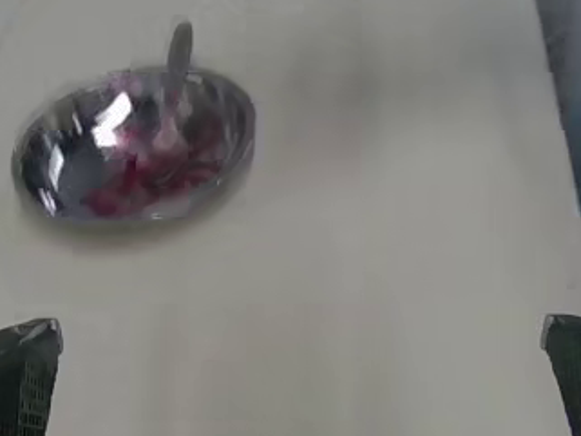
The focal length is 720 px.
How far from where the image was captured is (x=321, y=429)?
0.924ft

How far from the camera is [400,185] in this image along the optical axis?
0.380m

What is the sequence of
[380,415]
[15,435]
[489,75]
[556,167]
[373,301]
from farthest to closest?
[489,75] > [556,167] > [373,301] > [380,415] > [15,435]

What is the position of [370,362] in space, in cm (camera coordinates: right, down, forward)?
(3.4, 6.2, 30.3)

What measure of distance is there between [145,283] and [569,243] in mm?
203

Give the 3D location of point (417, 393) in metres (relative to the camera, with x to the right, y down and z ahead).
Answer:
(0.051, 0.072, 0.290)

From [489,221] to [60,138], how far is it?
243 millimetres

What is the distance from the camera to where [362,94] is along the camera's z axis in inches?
17.24

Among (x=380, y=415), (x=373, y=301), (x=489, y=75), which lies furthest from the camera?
(x=489, y=75)

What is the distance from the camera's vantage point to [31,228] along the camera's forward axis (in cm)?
38.4

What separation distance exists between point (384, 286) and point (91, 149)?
0.643 feet

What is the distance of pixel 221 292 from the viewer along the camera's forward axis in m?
0.339

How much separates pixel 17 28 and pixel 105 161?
20.7 centimetres

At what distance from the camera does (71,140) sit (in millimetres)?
417

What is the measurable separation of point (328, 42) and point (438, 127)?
0.365 feet

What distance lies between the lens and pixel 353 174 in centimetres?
38.9

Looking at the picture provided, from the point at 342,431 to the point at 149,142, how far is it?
218 mm

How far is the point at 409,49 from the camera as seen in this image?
467 millimetres

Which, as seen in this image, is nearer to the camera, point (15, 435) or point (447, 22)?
point (15, 435)

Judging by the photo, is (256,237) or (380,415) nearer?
(380,415)

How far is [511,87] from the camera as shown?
0.430m

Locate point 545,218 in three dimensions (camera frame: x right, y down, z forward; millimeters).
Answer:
(123, 1, 355)

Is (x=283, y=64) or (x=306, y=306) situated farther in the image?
(x=283, y=64)
